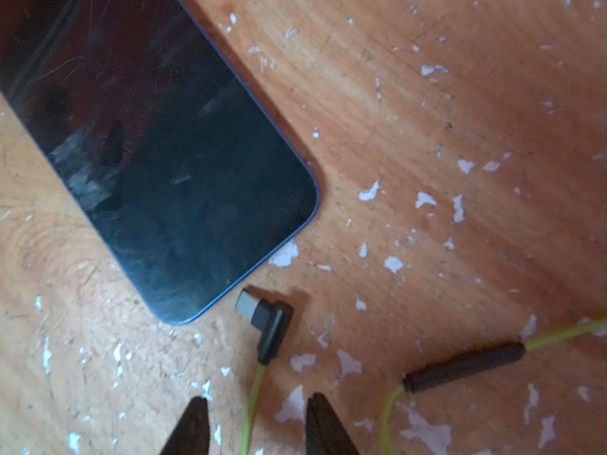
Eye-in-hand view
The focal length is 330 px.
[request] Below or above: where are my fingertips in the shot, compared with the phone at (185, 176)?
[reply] The fingertips appear below the phone at (185, 176) in the shot.
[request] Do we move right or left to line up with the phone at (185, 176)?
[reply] I'd say left.
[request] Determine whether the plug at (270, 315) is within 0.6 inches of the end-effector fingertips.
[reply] No.
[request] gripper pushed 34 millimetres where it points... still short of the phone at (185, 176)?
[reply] Yes.
